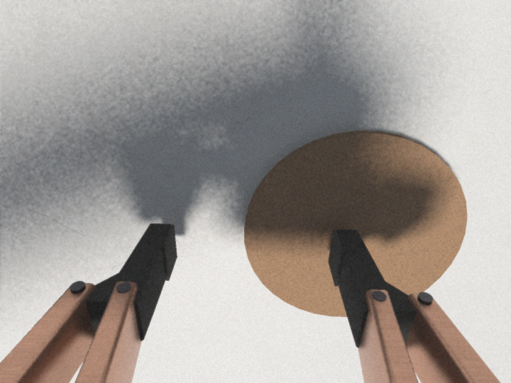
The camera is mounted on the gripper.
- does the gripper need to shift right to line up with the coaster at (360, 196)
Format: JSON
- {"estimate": true}
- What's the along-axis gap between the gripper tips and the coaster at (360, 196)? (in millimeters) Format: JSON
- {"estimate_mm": 7}
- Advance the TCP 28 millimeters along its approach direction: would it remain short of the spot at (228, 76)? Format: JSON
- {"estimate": false}
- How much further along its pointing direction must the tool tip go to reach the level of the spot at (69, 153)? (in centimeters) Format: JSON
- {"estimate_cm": 1.4}
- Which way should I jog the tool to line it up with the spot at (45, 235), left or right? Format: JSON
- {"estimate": "left"}
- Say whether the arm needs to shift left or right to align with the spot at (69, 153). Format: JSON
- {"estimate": "left"}
